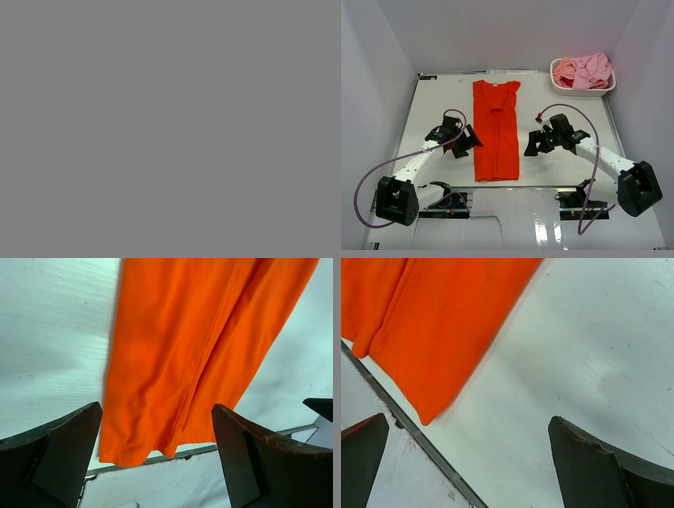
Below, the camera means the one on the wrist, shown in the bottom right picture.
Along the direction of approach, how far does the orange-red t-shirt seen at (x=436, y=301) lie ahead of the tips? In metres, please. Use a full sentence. Along the gripper's pointing direction, the orange-red t-shirt seen at (x=436, y=301) lies ahead of the fingertips by 0.132 meters.
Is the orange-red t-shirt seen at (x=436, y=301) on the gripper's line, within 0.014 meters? No
